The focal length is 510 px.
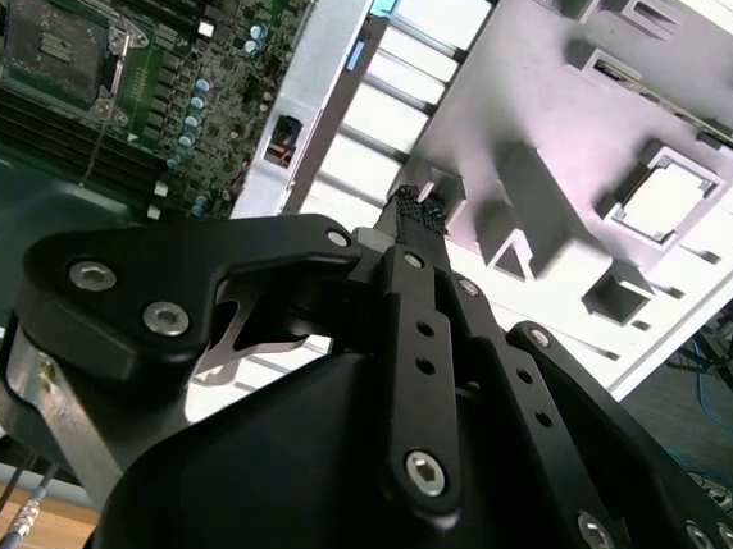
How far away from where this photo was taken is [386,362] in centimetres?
8.2

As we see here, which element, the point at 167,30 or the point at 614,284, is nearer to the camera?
the point at 167,30

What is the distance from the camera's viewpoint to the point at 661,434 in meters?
1.736

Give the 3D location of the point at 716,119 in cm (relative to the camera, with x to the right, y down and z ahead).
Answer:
(23.7, -10.5, 33.4)

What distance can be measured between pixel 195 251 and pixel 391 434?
0.153ft

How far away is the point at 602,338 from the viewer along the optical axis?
0.453 m

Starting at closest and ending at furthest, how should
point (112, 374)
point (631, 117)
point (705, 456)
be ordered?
1. point (112, 374)
2. point (631, 117)
3. point (705, 456)

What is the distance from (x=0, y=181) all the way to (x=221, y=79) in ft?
0.536

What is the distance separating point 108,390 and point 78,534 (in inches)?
39.81

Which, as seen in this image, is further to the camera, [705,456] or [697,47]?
[705,456]

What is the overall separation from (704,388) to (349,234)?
6.162 ft

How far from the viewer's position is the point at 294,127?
0.186 m

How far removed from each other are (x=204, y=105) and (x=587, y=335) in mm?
366

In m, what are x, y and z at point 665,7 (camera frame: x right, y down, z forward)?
(0.170, -0.152, 0.279)

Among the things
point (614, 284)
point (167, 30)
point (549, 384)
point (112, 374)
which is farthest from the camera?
point (614, 284)

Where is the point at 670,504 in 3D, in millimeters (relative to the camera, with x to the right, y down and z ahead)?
(48, 37, 81)

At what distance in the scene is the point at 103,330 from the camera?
0.067 meters

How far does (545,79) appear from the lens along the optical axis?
0.327 meters

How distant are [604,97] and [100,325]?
350 millimetres

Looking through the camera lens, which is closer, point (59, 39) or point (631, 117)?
point (59, 39)

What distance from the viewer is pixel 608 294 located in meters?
0.409

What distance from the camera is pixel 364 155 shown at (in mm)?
366

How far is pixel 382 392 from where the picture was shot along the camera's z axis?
0.250 ft
